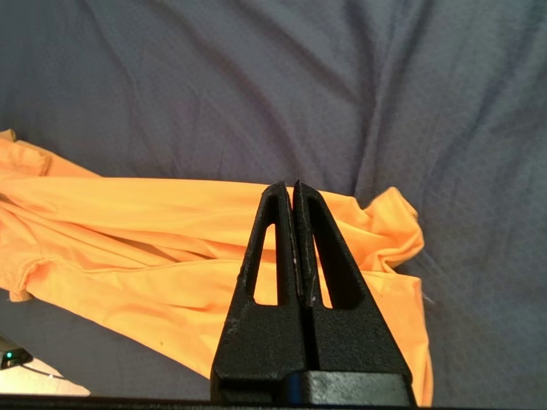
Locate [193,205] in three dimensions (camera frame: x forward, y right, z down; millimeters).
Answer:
(354, -78, 1)

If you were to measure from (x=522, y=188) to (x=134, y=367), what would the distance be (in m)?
0.38

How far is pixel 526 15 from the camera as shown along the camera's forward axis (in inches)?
13.38

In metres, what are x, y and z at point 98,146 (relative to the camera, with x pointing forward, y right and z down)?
(0.438, -0.214, -0.071)

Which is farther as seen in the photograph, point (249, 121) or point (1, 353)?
point (1, 353)

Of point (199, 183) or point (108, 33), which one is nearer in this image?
point (199, 183)

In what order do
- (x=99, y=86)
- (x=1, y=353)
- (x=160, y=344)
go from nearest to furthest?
(x=160, y=344) → (x=99, y=86) → (x=1, y=353)

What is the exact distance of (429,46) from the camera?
35.6cm

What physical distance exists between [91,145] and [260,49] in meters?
0.23

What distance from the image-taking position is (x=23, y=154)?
414 millimetres

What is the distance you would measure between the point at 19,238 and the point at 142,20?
308 mm

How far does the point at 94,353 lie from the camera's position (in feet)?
1.20

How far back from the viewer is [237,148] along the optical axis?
39.1 cm

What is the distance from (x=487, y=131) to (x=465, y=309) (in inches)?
6.06

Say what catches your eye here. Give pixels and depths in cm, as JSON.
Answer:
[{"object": "garment", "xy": [131, 240], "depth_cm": 35.6}]

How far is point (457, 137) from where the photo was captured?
1.083 ft

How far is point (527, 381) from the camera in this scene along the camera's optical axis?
0.28 metres

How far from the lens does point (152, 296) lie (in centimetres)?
32.8
